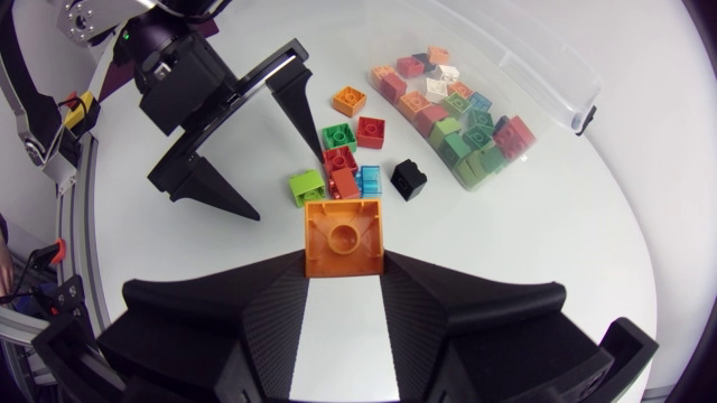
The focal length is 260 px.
How far off is the small orange square duplo brick at (x=344, y=233) from whoever took this picture, in mm?
=> 99 mm.
In this image, which is closer: pixel (x=429, y=26) or pixel (x=506, y=13)?
=> Pixel (x=429, y=26).
What depth does the camera see pixel (x=296, y=41) at, in mm?
=> 167 mm.
